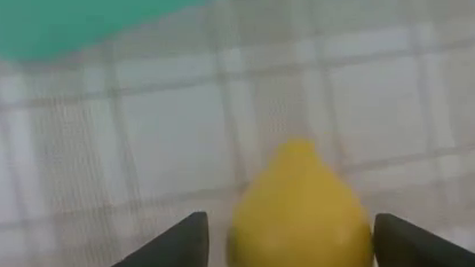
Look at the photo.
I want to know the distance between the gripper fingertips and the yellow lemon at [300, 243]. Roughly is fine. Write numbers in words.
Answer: Two centimetres.
